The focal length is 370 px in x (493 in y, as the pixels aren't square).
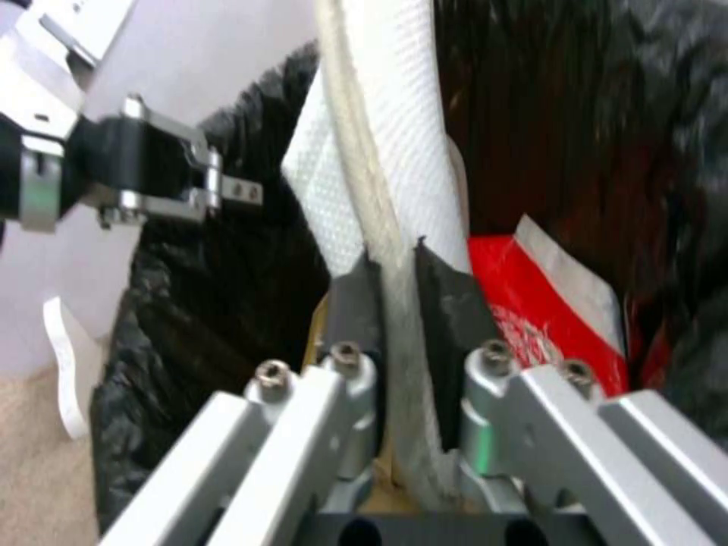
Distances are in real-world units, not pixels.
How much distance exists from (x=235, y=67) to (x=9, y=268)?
40.0 cm

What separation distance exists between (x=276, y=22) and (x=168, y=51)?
14.2cm

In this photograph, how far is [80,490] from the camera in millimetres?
504

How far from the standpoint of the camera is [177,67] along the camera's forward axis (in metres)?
0.478

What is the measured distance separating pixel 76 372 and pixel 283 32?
0.495 m

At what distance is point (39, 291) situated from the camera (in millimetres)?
563

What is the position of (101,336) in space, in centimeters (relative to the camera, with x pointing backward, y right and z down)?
(-63.4, -46.0, 8.1)

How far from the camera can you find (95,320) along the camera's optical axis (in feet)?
2.025

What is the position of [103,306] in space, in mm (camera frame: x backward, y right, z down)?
(-612, -441, 41)

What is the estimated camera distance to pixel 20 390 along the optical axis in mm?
607

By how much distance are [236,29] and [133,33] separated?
0.403 feet

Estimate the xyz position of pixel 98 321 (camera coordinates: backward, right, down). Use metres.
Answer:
(-0.619, -0.455, 0.061)

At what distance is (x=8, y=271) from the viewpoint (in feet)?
1.753

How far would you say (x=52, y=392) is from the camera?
59.9 cm

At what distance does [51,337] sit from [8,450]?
0.137m

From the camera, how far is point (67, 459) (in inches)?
20.98

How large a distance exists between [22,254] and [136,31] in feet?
1.012

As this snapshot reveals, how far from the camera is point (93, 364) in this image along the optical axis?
60.5 centimetres
